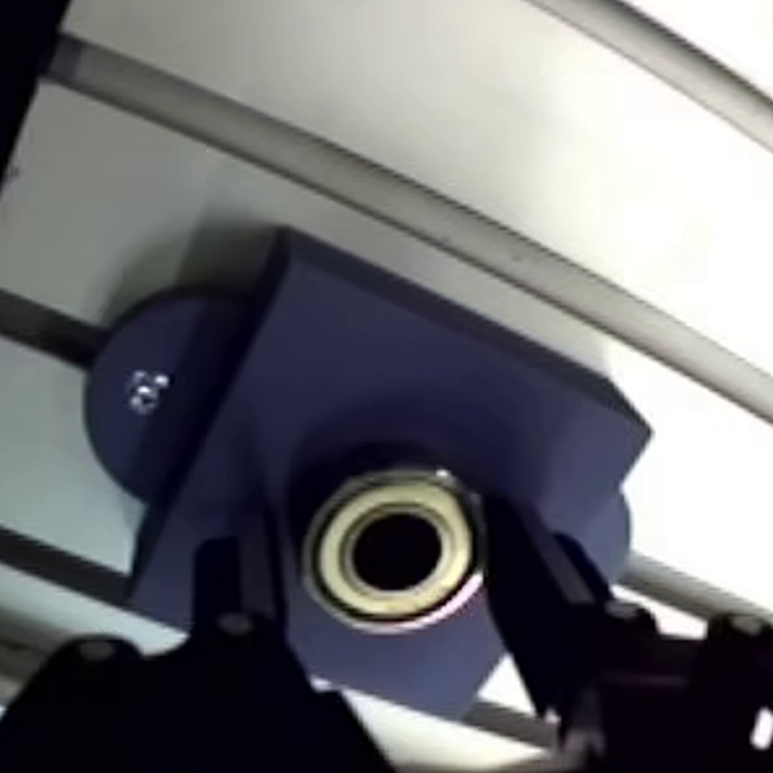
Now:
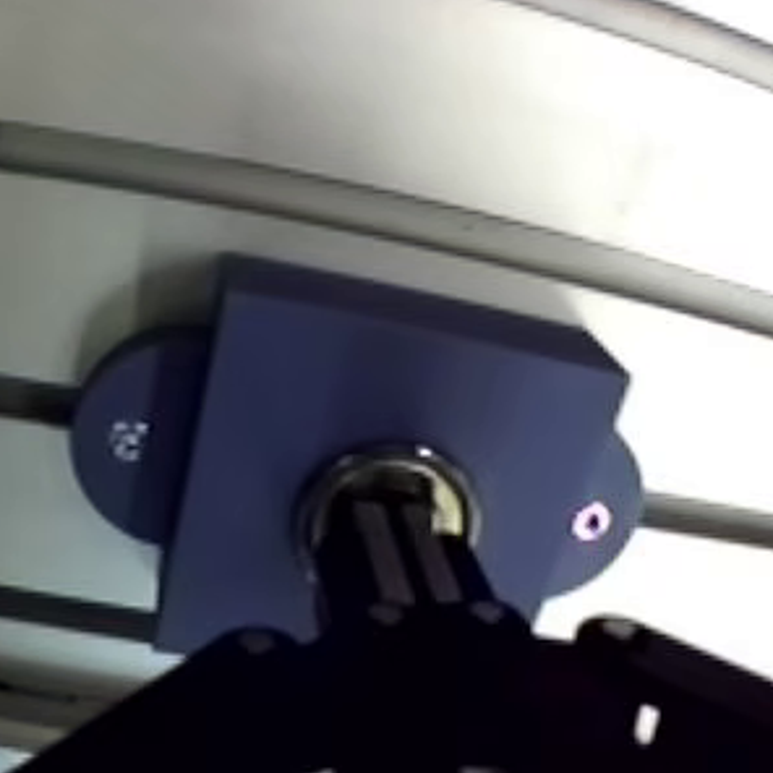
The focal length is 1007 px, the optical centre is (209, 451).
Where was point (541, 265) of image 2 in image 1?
[581, 309]
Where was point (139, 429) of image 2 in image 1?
[159, 383]
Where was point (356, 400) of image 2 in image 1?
[390, 399]
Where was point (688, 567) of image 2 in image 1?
hidden
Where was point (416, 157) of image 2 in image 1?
[491, 177]
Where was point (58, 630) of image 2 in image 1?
[20, 573]
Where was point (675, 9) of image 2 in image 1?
[760, 95]
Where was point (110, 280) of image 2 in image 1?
[163, 229]
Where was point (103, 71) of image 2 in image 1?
[208, 19]
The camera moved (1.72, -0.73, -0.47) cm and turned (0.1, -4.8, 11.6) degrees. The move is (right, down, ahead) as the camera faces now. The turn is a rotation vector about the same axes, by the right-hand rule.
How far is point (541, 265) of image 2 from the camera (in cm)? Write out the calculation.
Same point in image 1: (581, 309)
Lens distortion: too large to triangulate
Estimated depth ≈ 19.1 cm
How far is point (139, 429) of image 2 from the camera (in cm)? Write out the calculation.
Same point in image 1: (159, 383)
Lens distortion: small
Without the rotation = (159, 383) rotated by (-0.1, 4.8, -11.6) degrees = (230, 388)
Shift in x = 230 − 139 = 91 px
Pixels from centre = 230 − 209 = 21 px
Depth = (focal length × move right − pixels from centre × move ahead) ÷ shift = (1007 × 1.72 − 21 × (-0.47)) ÷ 91 = (1732.04 − (-9.87)) ÷ 91 = 1741.91 ÷ 91 = 19.1 cm
